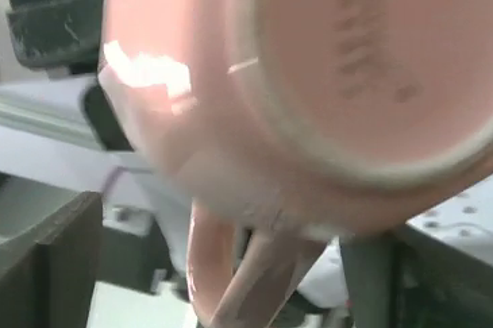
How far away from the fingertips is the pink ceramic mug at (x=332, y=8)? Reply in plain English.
It measures 8.1 cm.
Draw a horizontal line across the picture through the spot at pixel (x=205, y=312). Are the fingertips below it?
No.
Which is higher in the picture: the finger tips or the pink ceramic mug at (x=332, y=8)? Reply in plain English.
In the picture, the pink ceramic mug at (x=332, y=8) appears higher than the finger tips.
